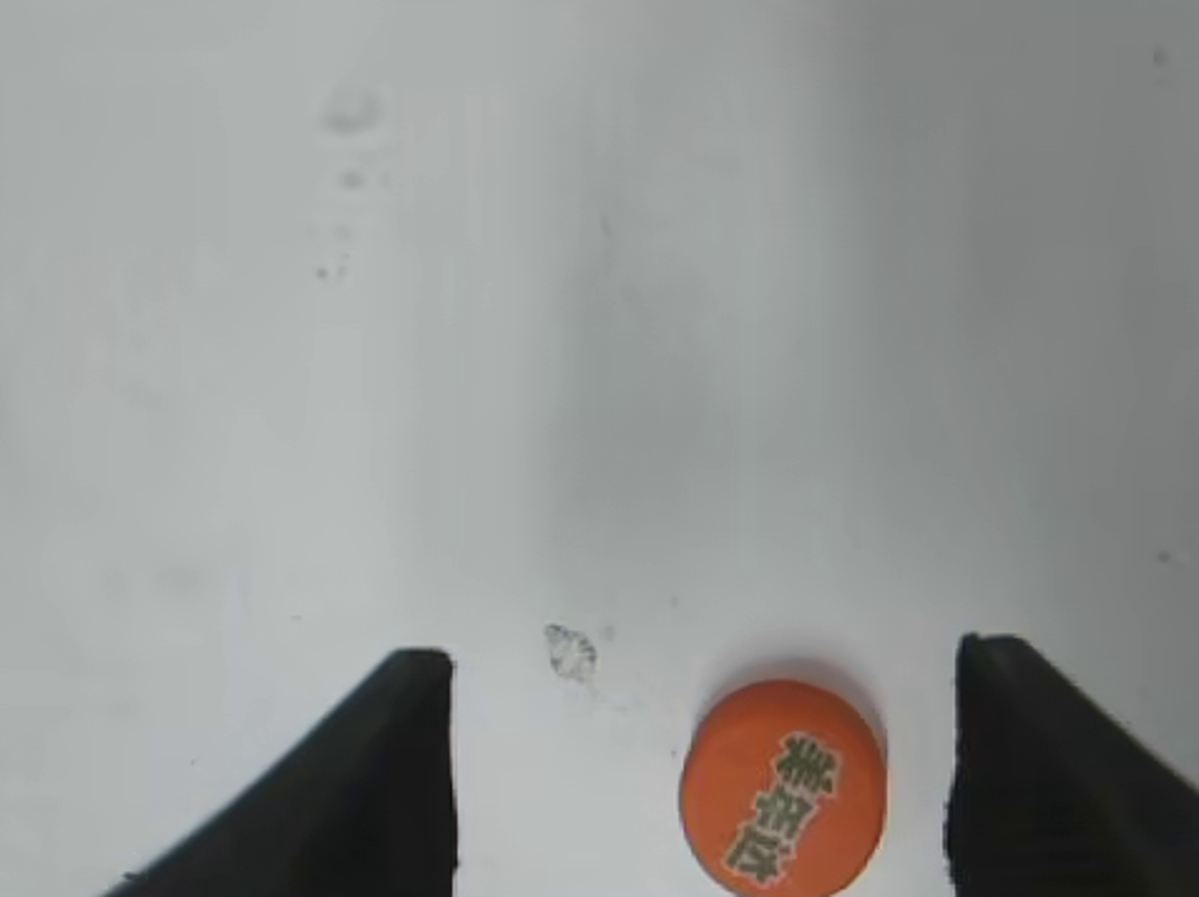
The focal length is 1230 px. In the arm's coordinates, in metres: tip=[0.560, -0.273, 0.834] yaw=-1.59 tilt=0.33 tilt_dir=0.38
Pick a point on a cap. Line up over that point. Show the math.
Cap: at (785, 792)
Going straight down, the gripper lands at: (749, 614)
Offset right in the picture ≈ 0.006 m
Offset up in the picture ≈ -0.021 m
Picture right, in the arm's axes = (cos(yaw), sin(yaw)) = (cos(-1.59), sin(-1.59)) = (-0.019, -1.000)
Picture up, in the arm's axes = (-sin(yaw), cos(yaw)) = (1.000, -0.019)
Move = offset right · picture right + offset up · picture up = 0.006 · (-0.019, -1.000) + (-0.021) · (1.000, -0.019) = (-0.021, -0.006) m
New position = tip + move = (0.560, -0.273) + (-0.021, -0.006) = (0.539, -0.279) m
Length of the move = √((-0.021)² + (-0.006)²) = 0.022 m
Lined up already (within 0.02 m)? 0.022 ≥ 0.02, so no
